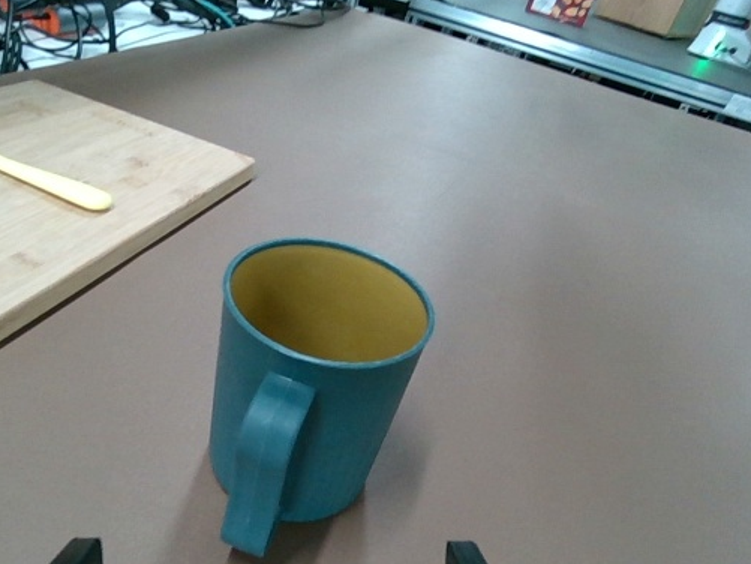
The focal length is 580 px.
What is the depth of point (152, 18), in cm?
86.6
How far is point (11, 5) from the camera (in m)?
0.639
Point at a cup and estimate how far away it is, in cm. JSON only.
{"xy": [317, 386], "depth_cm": 19.4}
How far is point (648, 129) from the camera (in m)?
0.985
